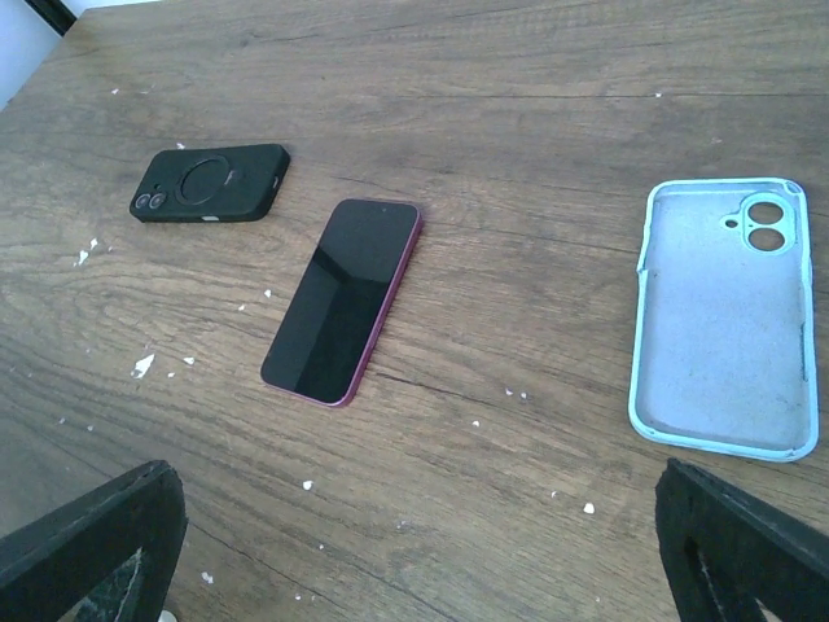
On which side, left or right, of the fingers is the phone case seen at [723, 382]?
Answer:
Confirmed: right.
Measured only along the gripper's pointing direction, how far away from the fingertips is the phone case seen at [723, 382]?
Answer:
About 0.137m, forward only.
